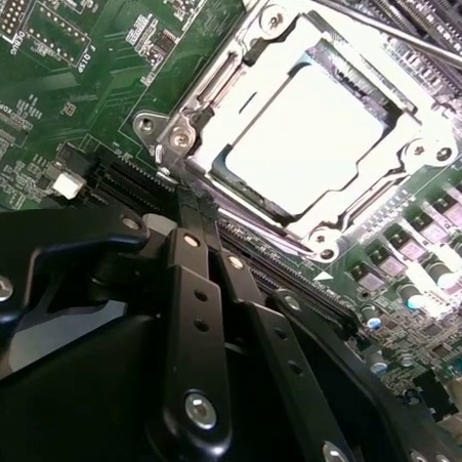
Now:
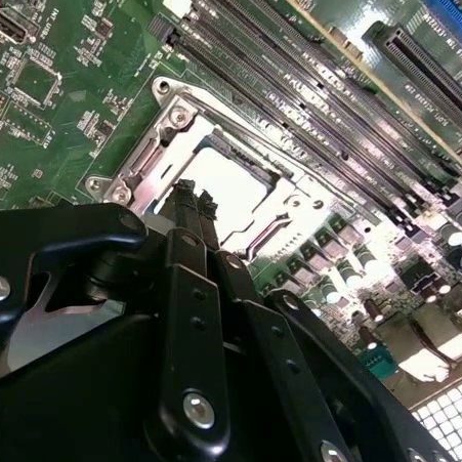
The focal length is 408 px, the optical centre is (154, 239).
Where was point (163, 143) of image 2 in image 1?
[246, 62]
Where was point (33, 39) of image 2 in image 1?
out of view
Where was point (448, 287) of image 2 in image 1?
out of view
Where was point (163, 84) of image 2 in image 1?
out of view
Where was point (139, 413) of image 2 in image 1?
on the gripper
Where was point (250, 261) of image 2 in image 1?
[343, 232]
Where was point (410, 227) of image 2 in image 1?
out of view
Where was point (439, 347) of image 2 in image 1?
out of view
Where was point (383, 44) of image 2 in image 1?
out of view
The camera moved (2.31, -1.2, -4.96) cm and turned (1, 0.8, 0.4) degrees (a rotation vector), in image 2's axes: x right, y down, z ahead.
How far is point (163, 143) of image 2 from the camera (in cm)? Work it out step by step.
Same point in image 1: (246, 62)
Lens distortion: small
Without the rotation = (246, 62) rotated by (-1, -0.8, -0.4) degrees = (238, 70)
Disparity in x = 238 − 163 = 75 px
Pixels from centre = 238 − 154 = 84 px
Depth = (focal length × move right − pixels from centre × move ahead) ÷ disparity = (408 × 2.31 − 84 × (-4.96)) ÷ 75 = (942.48 − (-416.64)) ÷ 75 = 1359.12 ÷ 75 = 18.1 cm
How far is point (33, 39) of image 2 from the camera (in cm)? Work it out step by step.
Same point in image 1: out of view, so can't triangulate
Estimated depth ≈ 16.4 cm
